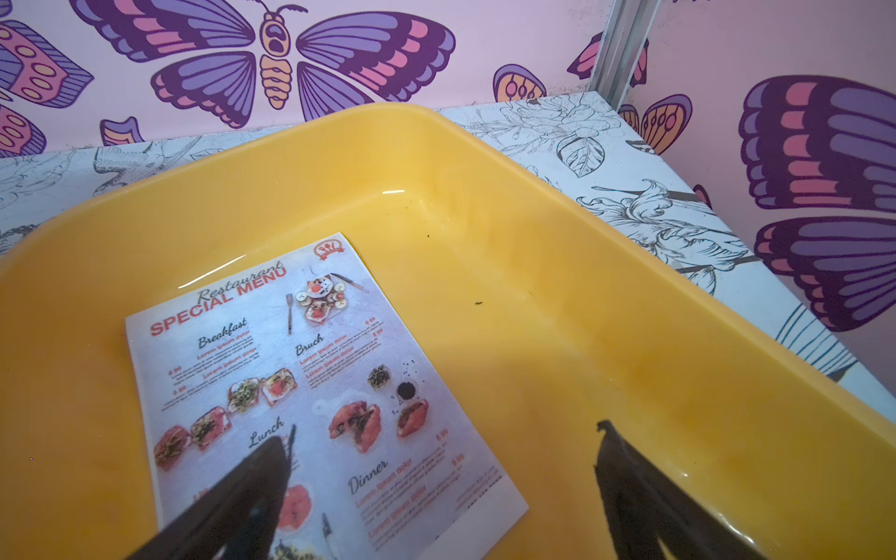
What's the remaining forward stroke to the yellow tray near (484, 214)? 15.1 cm
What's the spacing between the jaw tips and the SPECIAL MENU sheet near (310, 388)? 10.8 cm
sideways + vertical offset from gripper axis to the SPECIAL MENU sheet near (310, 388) 7.3 cm to the left / 4.3 cm down
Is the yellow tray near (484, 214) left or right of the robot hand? right
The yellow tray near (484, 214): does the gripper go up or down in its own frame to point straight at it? up
